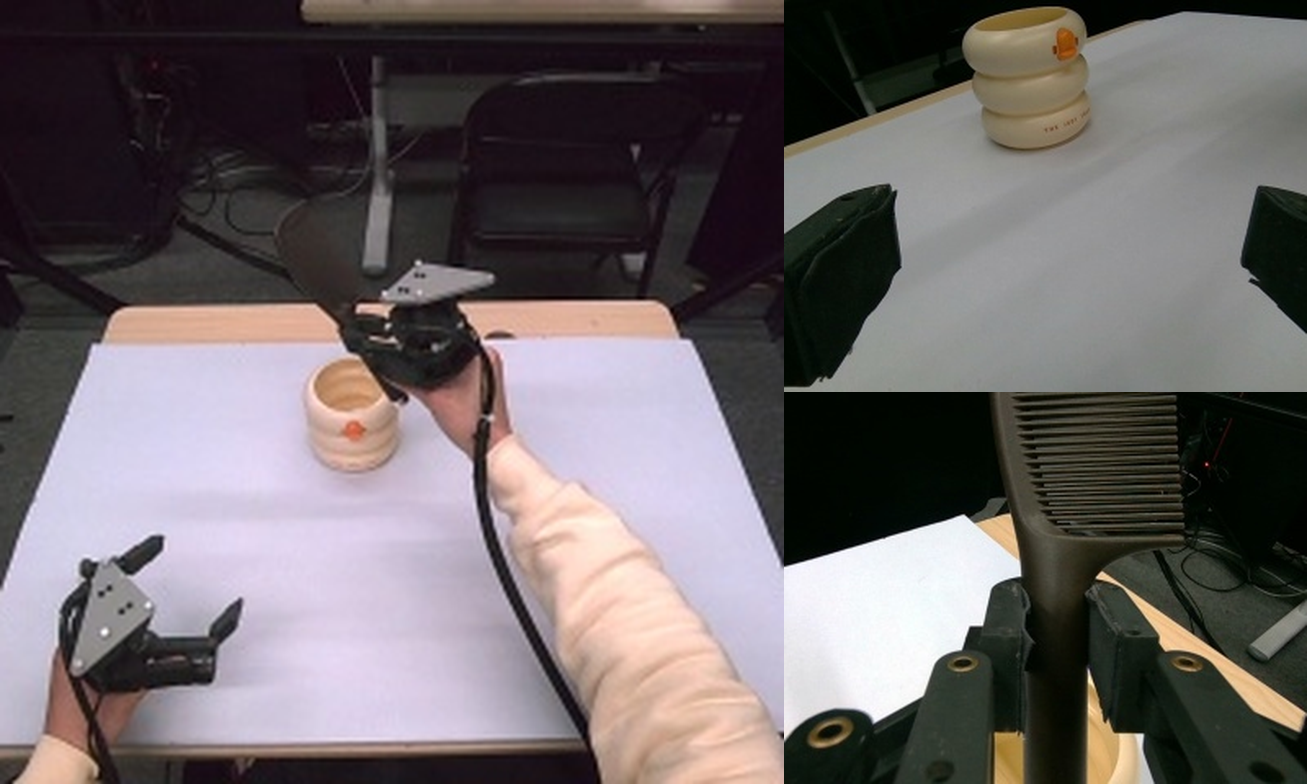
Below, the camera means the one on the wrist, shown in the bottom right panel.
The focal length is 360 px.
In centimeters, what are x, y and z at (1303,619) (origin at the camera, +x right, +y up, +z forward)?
(95.6, -11.9, 137.0)

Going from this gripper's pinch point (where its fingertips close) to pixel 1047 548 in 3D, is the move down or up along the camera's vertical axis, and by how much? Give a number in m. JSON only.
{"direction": "up", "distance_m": 0.017}

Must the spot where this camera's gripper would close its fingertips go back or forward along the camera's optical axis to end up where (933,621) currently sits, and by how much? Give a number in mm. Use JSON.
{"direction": "forward", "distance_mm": 240}

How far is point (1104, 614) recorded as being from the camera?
8.4cm

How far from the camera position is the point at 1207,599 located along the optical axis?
147.5 centimetres

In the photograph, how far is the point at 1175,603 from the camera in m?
1.473

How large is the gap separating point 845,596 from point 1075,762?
34.1 centimetres

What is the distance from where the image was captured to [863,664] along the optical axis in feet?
1.002

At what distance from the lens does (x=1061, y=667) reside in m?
0.100

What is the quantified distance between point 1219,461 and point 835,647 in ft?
5.923

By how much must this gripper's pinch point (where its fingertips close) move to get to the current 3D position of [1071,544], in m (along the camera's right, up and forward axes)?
(0.004, 0.018, -0.017)

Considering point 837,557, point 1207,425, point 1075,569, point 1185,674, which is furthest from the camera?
point 1207,425

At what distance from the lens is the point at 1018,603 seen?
0.303 ft

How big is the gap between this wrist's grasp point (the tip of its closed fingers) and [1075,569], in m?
0.021

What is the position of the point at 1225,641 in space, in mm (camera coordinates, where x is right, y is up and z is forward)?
(647, -191, 1312)

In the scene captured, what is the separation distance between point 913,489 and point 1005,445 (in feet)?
2.142

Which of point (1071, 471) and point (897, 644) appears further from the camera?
point (897, 644)

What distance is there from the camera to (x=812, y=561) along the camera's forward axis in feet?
1.315

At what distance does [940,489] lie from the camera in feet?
2.389

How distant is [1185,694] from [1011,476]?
72mm

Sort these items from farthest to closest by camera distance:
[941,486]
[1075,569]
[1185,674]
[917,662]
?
[941,486] → [917,662] → [1075,569] → [1185,674]

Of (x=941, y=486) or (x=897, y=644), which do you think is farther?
(x=941, y=486)

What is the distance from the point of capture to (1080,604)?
9.8 centimetres

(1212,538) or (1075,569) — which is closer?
(1075,569)

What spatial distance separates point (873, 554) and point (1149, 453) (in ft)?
1.318

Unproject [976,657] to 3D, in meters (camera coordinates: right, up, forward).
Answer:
(-0.014, -0.014, 0.073)

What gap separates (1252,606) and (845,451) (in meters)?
1.503
